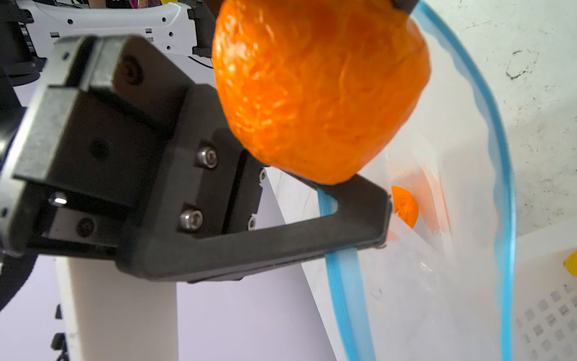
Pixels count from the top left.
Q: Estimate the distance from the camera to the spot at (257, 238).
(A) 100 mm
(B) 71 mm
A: (A)
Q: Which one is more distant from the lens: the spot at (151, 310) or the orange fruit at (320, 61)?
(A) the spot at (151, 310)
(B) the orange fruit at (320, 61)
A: (A)
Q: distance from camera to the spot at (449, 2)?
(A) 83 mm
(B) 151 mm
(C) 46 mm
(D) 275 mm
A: (D)
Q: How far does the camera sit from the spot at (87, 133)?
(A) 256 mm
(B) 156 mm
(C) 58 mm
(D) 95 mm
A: (D)
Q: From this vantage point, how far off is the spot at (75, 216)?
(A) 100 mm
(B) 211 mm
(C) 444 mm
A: (A)
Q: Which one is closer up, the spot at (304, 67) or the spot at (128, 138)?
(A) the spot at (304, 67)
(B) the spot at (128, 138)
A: (A)
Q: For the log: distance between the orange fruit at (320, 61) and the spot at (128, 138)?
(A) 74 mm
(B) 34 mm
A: (A)
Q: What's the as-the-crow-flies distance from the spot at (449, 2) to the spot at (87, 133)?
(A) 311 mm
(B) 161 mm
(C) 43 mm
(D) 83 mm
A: (A)
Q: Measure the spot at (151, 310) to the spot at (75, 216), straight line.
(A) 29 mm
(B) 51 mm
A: (B)
